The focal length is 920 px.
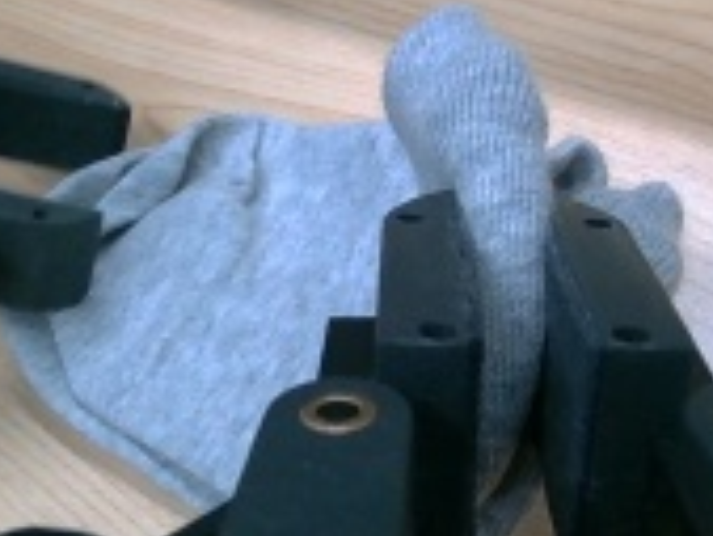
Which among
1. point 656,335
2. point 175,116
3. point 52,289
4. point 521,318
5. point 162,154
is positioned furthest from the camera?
point 175,116

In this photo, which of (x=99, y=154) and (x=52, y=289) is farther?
(x=99, y=154)

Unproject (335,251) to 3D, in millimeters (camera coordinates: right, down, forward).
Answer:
(-4, -3, 185)

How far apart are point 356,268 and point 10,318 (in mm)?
74

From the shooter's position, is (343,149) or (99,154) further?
(99,154)

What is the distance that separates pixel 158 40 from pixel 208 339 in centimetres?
11.9

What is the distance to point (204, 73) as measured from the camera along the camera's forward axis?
0.247 meters

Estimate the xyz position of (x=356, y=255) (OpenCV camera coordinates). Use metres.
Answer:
(0.000, -0.003, 0.183)

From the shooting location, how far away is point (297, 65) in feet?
0.771

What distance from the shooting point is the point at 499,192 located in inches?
3.86

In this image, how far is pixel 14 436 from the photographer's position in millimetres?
194

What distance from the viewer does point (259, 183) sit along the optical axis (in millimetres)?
203

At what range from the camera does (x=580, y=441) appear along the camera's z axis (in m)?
0.077

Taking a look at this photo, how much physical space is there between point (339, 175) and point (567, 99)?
0.051 metres

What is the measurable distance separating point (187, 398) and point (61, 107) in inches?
3.18

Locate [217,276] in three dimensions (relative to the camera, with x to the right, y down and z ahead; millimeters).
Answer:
(-28, 2, 191)

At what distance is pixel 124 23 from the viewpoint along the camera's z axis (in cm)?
27.8

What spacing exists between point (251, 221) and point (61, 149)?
56 millimetres

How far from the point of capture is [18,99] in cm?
21.3

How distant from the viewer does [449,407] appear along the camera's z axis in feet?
0.244

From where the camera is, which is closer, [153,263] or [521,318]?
[521,318]

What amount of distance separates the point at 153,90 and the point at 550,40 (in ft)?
0.358

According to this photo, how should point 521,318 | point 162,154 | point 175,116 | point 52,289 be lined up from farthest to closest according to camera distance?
point 175,116 > point 162,154 > point 52,289 > point 521,318
